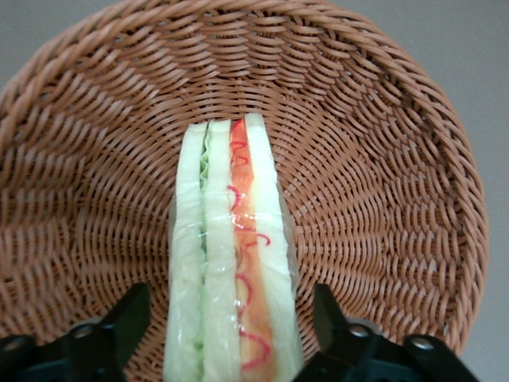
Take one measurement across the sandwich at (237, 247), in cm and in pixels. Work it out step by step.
Actual size ≈ 5.4 cm
Edges: (169, 247), (293, 247)
Size in pixels = 293 − 169 = 124 px
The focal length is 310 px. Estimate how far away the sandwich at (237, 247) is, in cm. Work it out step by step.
Depth = focal length × actual size ÷ size in pixels = 310 × 5.4 ÷ 124 = 13.5 cm
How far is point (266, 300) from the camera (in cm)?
11.8
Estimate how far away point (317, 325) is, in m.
0.14
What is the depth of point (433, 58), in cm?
23.4
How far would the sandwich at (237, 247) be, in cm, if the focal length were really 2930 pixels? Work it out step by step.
Depth = focal length × actual size ÷ size in pixels = 2930 × 5.4 ÷ 124 = 127.6 cm
